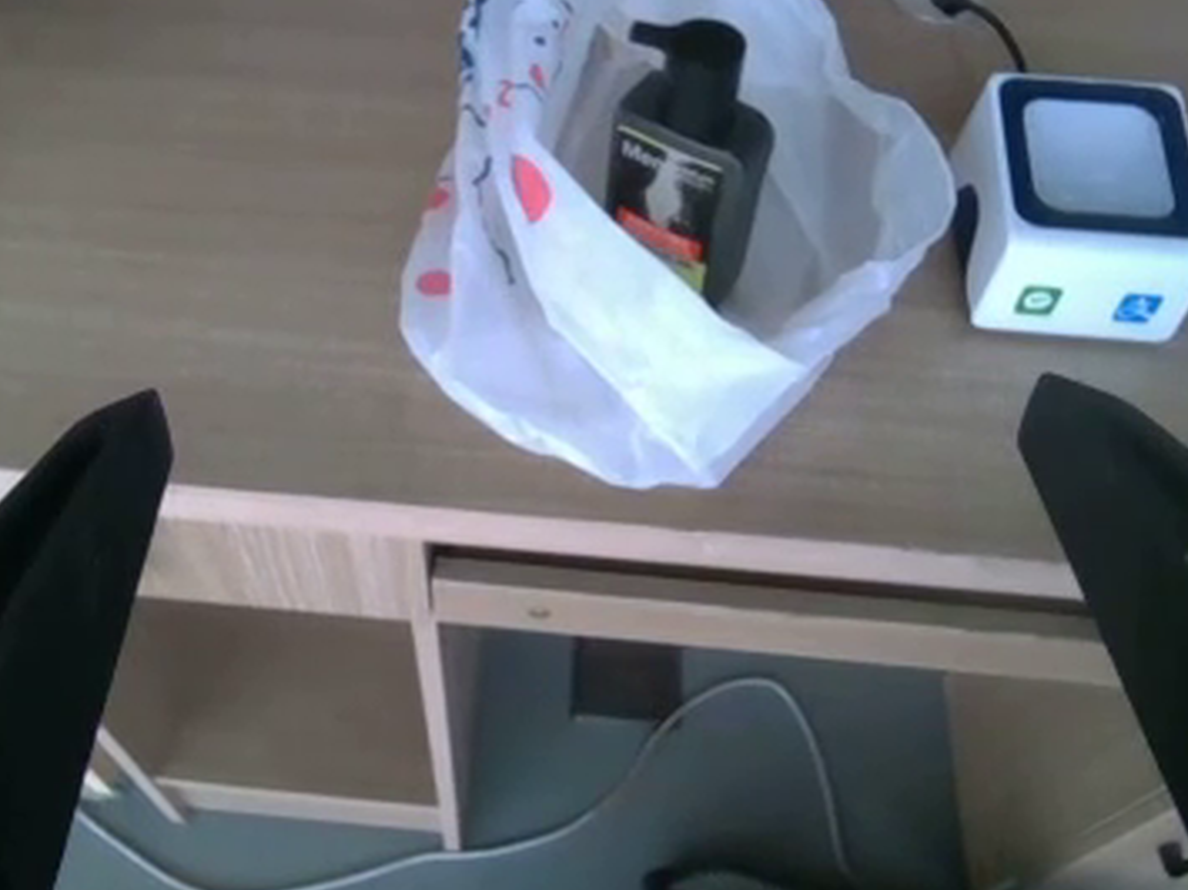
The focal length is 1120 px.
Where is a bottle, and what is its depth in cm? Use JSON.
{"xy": [694, 135], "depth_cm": 43.9}
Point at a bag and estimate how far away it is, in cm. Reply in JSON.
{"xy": [627, 379], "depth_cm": 42.7}
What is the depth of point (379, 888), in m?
1.036
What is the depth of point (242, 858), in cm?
105.4
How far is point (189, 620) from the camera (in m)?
1.070
